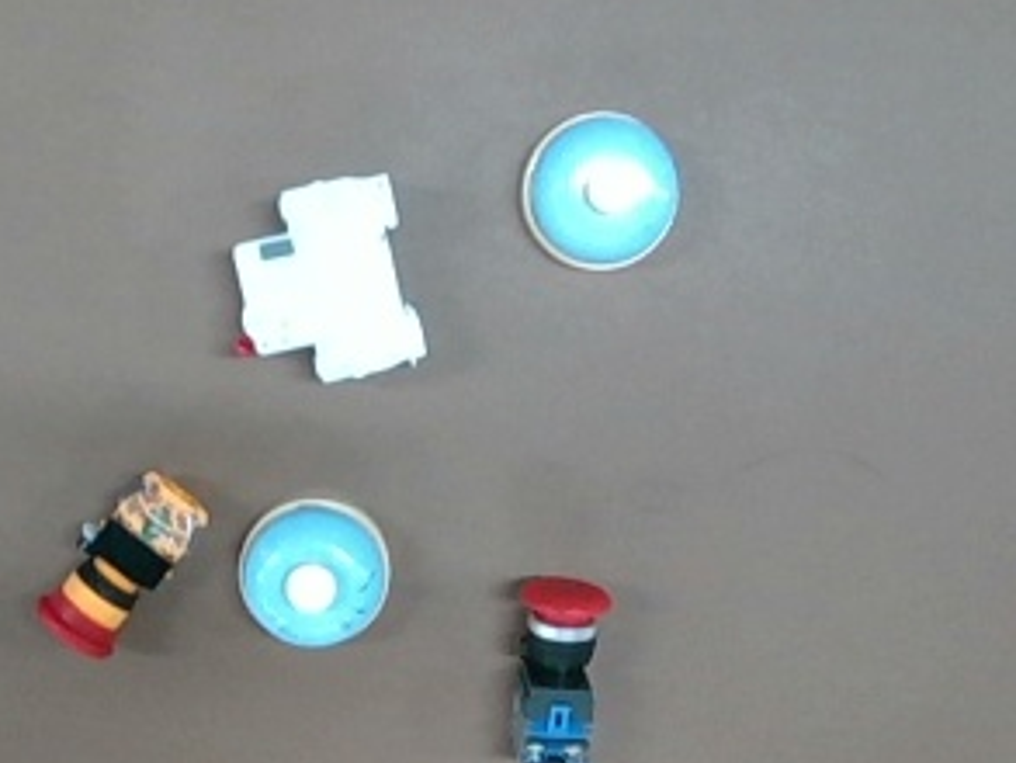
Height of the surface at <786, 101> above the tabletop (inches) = 0.0
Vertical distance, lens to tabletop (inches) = 22.4
